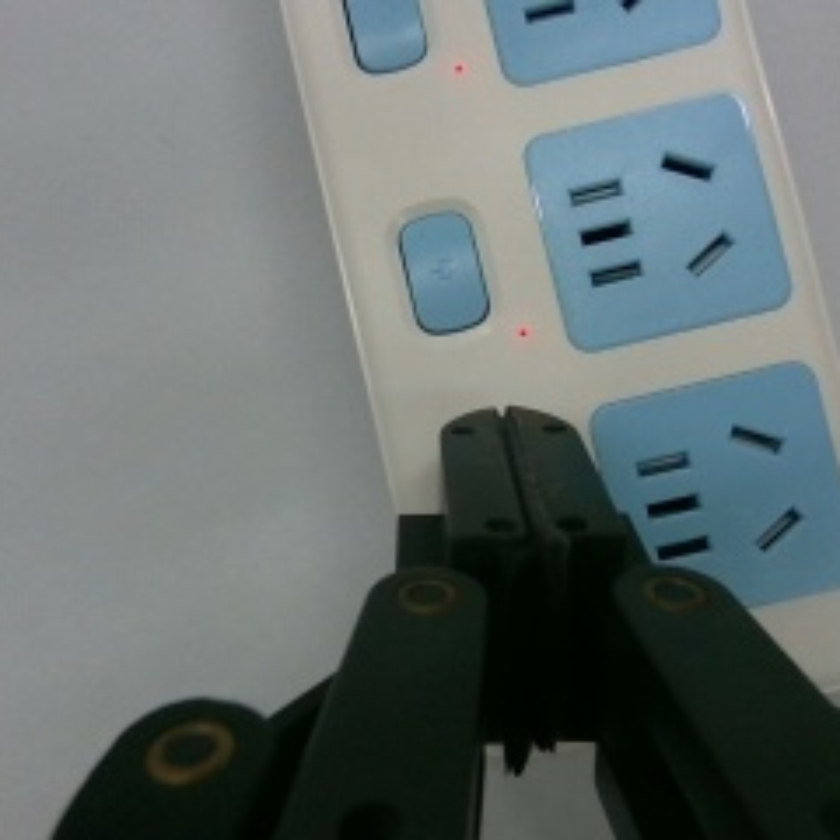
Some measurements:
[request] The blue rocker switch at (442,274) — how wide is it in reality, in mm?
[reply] The span of the blue rocker switch at (442,274) from edge to edge is 12 millimetres.
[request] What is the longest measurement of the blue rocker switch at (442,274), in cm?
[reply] The maximum extent of the blue rocker switch at (442,274) is roughly 1.8 centimetres.
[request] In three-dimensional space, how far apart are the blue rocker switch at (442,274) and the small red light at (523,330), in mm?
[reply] distance from the blue rocker switch at (442,274) to the small red light at (523,330) is roughly 15 millimetres
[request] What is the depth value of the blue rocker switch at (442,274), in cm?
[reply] The blue rocker switch at (442,274) lies at roughly 11.6 centimetres from the camera.
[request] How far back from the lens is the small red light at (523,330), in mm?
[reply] The small red light at (523,330) lies at roughly 115 millimetres from the camera.
